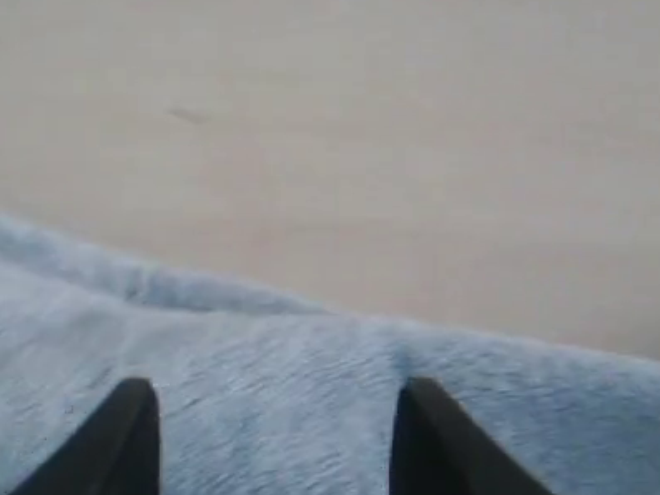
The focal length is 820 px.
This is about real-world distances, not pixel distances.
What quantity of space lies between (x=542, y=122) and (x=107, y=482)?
11.85 inches

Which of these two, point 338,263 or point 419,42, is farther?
point 419,42

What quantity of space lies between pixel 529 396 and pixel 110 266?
0.165 meters

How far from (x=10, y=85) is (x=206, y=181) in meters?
0.106

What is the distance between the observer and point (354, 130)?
13.80 inches

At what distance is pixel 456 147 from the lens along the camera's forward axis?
34.7cm

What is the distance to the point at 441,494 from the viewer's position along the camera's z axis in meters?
0.096

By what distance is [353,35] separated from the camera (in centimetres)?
37.5

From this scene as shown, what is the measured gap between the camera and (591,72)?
0.366 m

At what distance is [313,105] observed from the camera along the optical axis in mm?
356

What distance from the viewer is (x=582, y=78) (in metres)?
0.364

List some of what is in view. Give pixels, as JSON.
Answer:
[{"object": "towel", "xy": [255, 356]}]

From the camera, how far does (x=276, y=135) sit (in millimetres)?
349

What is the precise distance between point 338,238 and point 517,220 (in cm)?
7.2

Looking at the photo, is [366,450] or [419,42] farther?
[419,42]

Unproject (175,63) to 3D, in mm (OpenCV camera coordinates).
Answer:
(-70, -84, 367)

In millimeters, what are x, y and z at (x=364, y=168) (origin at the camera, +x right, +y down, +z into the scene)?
(15, -33, 342)
